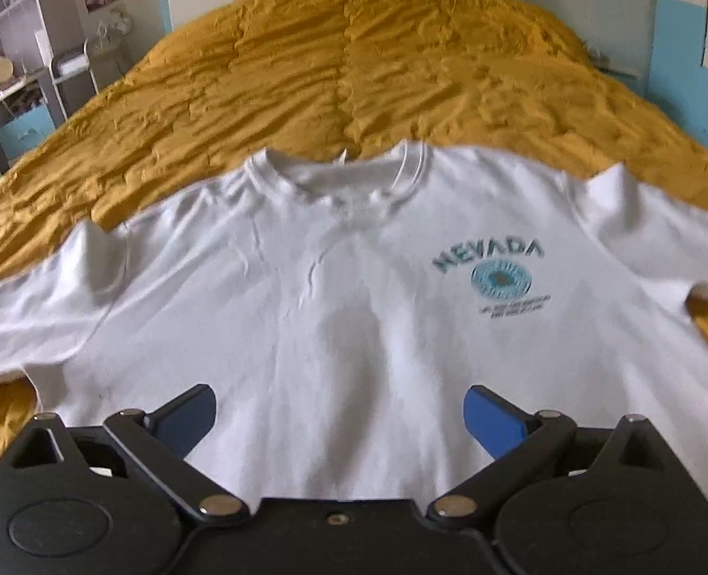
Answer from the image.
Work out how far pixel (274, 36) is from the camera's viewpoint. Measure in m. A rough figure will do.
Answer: 1.04
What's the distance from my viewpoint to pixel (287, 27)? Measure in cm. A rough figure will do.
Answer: 104
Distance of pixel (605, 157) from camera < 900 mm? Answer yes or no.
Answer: yes
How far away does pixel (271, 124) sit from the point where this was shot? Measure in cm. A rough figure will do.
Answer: 56
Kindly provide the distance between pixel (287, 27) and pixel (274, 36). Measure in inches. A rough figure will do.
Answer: 2
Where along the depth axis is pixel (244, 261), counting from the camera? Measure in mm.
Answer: 305
